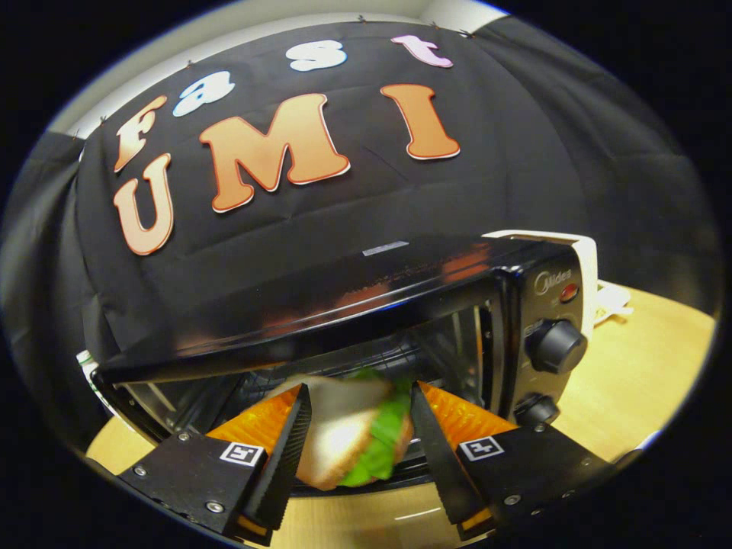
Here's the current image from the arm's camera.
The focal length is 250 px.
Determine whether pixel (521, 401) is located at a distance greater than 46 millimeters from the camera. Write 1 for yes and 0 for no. 1
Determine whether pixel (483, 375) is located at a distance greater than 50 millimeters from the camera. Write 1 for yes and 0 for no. 1
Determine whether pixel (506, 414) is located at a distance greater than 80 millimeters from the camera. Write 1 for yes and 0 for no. 1
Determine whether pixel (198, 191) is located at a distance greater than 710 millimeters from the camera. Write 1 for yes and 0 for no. 0
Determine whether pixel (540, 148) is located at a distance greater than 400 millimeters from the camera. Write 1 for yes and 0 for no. 1
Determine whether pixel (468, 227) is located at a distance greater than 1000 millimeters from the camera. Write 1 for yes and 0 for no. 0
